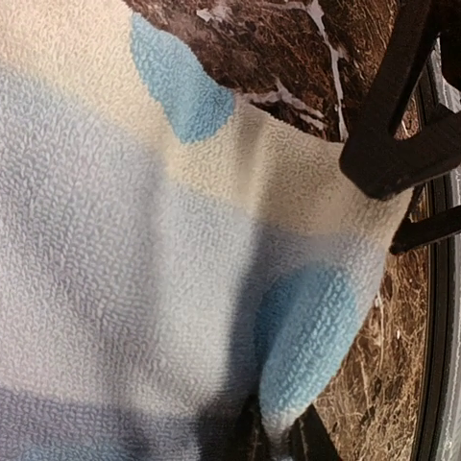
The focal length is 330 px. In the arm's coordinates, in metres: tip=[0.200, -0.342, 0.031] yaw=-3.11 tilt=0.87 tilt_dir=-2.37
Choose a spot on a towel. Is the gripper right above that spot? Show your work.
Towel: at (180, 254)
Spot straight below the gripper: (276, 404)
Gap right in the picture: about -0.031 m
Gap up in the picture: about 0.047 m
Picture right, in the arm's axes = (cos(yaw), sin(yaw)) = (cos(-3.11), sin(-3.11)) = (-1.000, -0.032)
Picture up, in the arm's axes = (-sin(yaw), cos(yaw)) = (0.032, -1.000)
Move = gap right * picture right + gap up * picture up = -0.031 * (-1.000, -0.032) + 0.047 * (0.032, -1.000) = (0.033, -0.046) m
Target = tip + move = (0.200, -0.342) + (0.033, -0.046) = (0.233, -0.388) m
Distance to move = sqrt(0.033^2 + (-0.046)^2) = 0.057 m
Lined up (within 0.02 m)? 0.057 >= 0.02, so no
